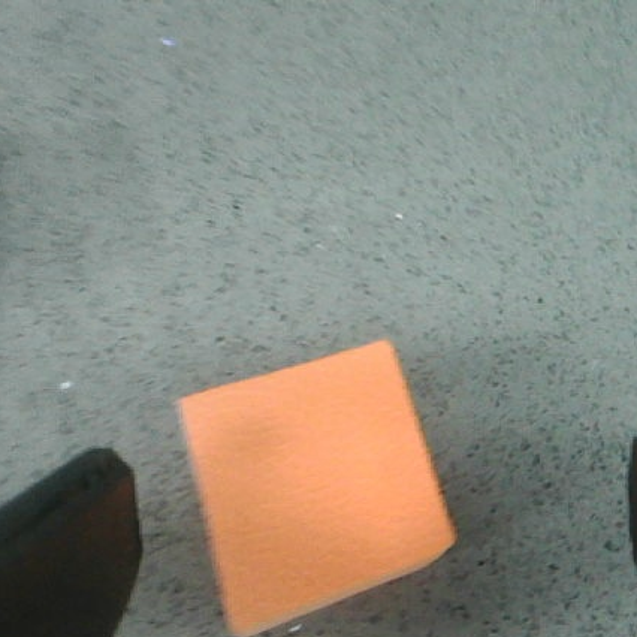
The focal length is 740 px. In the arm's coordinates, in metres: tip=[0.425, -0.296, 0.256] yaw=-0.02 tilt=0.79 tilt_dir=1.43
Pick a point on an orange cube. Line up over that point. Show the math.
Orange cube: at (323, 504)
Going straight down, the gripper lands at: (337, 576)
Gap right in the picture ≈ -0.003 m
Gap up in the picture ≈ 0.016 m
Picture right, in the arm's axes = (cos(yaw), sin(yaw)) = (cos(-0.02), sin(-0.02)) = (1.000, -0.020)
Picture up, in the arm's axes = (-sin(yaw), cos(yaw)) = (0.020, 1.000)
Move = gap right * picture right + gap up * picture up = -0.003 * (1.000, -0.020) + 0.016 * (0.020, 1.000) = (-0.003, 0.016) m
Goal = tip + move = (0.425, -0.296) + (-0.003, 0.016) = (0.422, -0.280) m
Distance to move = sqrt((-0.003)^2 + 0.016^2) = 0.016 m
Already lined up (within 0.02 m)? 0.016 < 0.02, so yes
